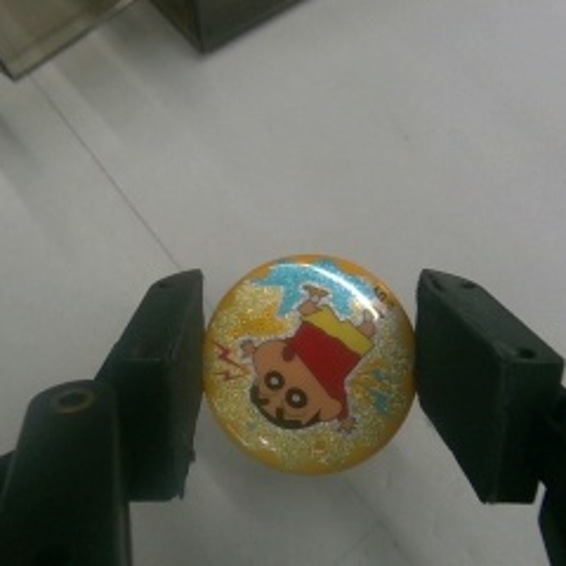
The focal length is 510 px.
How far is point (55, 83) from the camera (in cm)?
18.5
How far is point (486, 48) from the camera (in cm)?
18.7
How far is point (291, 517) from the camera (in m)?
0.130
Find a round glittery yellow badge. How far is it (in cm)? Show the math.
Pixel: (310, 347)
Endpoints: (308, 255), (308, 472)
Size in pixels = 472 - 255 = 217 px
True size ≈ 3.7 cm
Distance from the camera = focal length · true size / size in pixels = 510 · 3.7 / 217 = 8.7 cm
